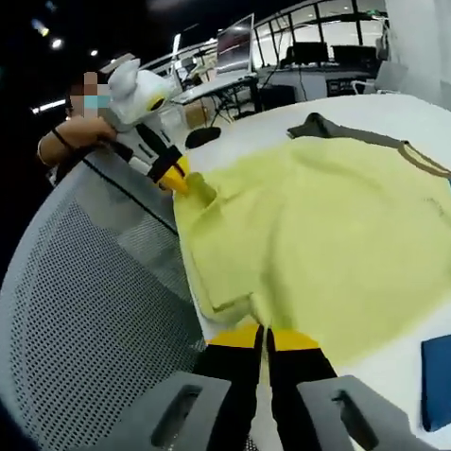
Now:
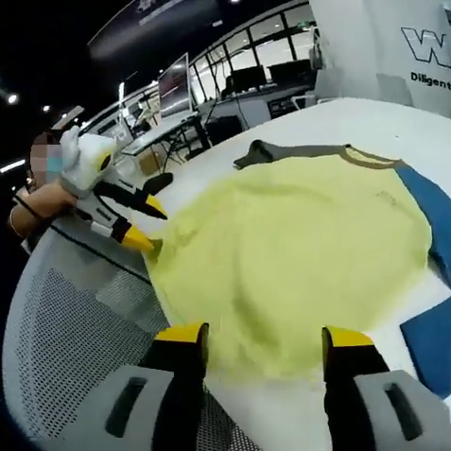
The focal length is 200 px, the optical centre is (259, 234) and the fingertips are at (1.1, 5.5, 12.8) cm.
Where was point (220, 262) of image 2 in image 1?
[257, 231]
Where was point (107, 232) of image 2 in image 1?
[145, 169]
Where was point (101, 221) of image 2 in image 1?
[142, 157]
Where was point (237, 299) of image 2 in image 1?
[266, 273]
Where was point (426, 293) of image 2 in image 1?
out of view
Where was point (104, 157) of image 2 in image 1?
[159, 98]
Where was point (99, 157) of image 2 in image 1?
[154, 97]
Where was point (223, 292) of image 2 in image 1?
[253, 262]
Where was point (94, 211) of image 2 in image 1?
[135, 146]
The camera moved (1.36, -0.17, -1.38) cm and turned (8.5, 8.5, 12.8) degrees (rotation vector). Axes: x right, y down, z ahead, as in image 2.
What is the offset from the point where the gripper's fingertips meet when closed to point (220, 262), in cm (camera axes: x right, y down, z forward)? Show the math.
Same point in image 1: (257, 231)
Lens distortion: small
With the camera's turn undone = (257, 231) rotated by (-8.5, -8.5, -12.8) degrees = (230, 265)
Disparity in x = 230 - 220 = 10 px
Pixels from centre = 230 - 259 = -29 px
Depth = (focal length * move right - pixels from centre * move ahead) / disparity = (200 * 1.36 - (-29) * (-1.38)) / 10 = (272 - 40.02) / 10 = 231.98 / 10 = 23.2 cm
Right of the camera = (x - centre x) * depth / focal length = (220 - 259) * 23.2 / 200 = -4.5 cm
Down from the camera = (y - centre y) * depth / focal length = (262 - 234) * 23.2 / 200 = 3.2 cm
From the fingertips = (right, down, depth) - fingertips = (-4.5, 3.2, 23.2) - (1.1, 5.5, 12.8) = (-5.6, -2.3, 10.4) cm
If I closed now, would that point be between the fingertips? no
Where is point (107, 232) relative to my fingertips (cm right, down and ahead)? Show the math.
Same point in image 1: (145, 169)
Lens distortion: too large to triangulate
Depth: about 20.8 cm
Right of the camera: about -20.2 cm
Down from the camera: about -0.4 cm
From the fingertips = (right, down, depth) - fingertips = (-20.2, -0.4, 20.8) - (1.1, 5.5, 12.8) = (-21.3, -5.9, 8.0) cm
If I closed now, would that point be between the fingertips? no
